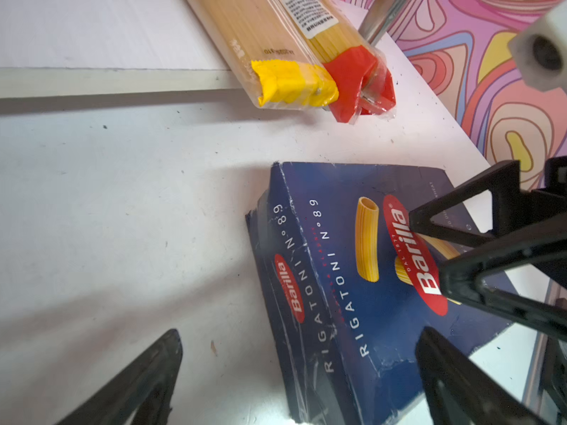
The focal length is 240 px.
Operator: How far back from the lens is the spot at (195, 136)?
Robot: Around 218 millimetres
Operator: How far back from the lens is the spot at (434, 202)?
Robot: Around 172 millimetres
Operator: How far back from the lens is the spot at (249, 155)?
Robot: Around 235 millimetres
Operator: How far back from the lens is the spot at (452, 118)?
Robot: Around 540 millimetres
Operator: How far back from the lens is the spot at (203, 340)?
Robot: Around 155 millimetres
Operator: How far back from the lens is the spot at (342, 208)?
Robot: Around 161 millimetres
